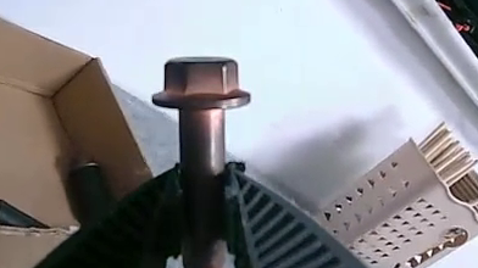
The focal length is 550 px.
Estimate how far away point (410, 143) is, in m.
0.589
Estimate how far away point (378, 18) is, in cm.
56.2
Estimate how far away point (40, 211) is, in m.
0.319
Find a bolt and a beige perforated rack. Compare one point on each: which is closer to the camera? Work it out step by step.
Bolt: at (201, 84), depth ≈ 12.6 cm
Beige perforated rack: at (421, 204), depth ≈ 56.3 cm
Compare the depths: 12.6 < 56.3
Closer to the camera: bolt
